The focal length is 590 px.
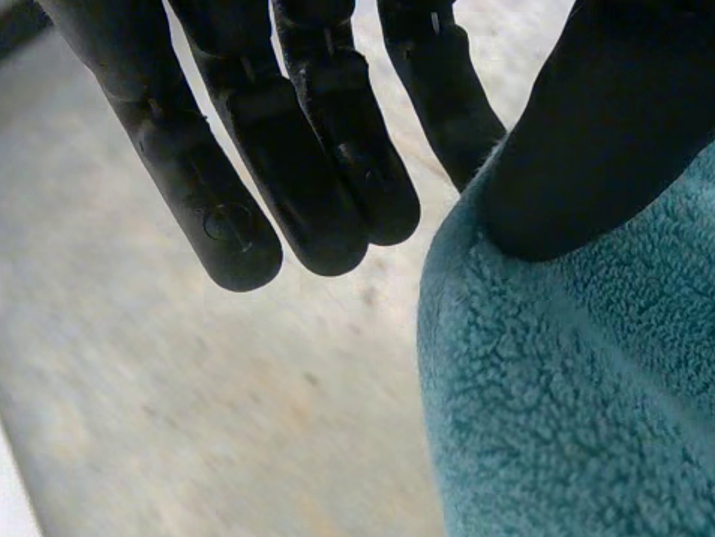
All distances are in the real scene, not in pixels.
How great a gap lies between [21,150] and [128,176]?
254mm

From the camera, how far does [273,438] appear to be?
1.857 feet

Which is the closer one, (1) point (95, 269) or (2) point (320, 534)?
(2) point (320, 534)

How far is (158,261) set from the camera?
0.747 meters

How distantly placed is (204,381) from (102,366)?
0.468ft

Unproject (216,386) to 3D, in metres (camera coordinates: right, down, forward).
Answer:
(-0.146, 0.123, 0.621)

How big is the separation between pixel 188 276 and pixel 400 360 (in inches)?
11.68

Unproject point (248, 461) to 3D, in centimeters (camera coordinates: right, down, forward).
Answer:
(-10.3, 18.3, 56.3)

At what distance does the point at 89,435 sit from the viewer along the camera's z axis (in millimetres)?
642

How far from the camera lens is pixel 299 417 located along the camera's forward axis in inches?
22.38

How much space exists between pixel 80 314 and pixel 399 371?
0.425 m

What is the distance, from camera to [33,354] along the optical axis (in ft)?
2.411

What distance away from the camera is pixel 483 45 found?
2.507 feet

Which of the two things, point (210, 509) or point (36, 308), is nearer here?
point (210, 509)

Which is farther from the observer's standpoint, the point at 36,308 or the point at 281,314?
the point at 36,308

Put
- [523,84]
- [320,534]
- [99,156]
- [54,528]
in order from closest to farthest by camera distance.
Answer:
[320,534] → [54,528] → [523,84] → [99,156]

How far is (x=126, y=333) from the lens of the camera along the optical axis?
701 mm

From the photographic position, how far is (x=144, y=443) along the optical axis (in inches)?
24.12

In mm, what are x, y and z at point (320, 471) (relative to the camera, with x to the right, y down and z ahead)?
(-34, 185, 533)

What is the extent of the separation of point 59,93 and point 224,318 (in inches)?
24.66

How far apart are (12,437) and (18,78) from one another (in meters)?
0.722

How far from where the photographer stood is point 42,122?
1.006 metres

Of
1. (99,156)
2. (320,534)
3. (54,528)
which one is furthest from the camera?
(99,156)
